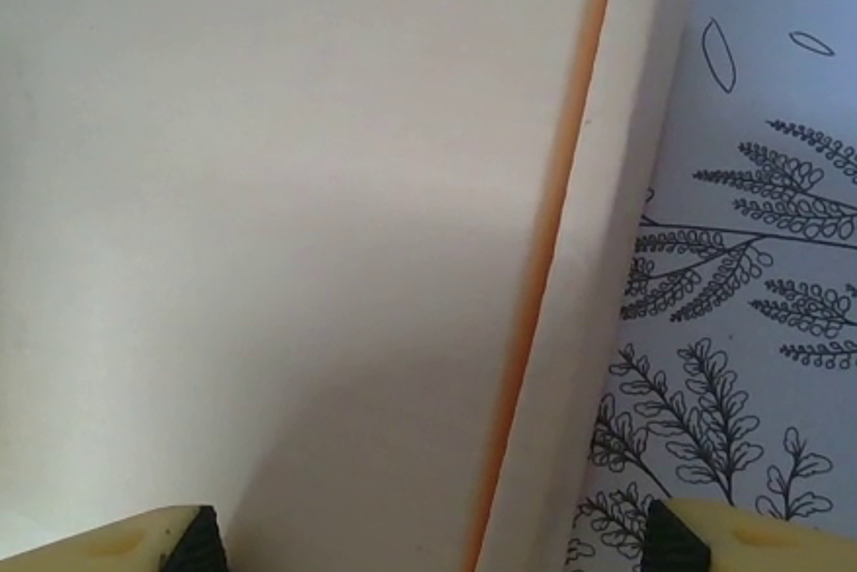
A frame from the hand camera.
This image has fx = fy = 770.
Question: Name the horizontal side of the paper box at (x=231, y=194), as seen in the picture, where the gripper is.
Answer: right

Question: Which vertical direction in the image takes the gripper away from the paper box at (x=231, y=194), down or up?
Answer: down

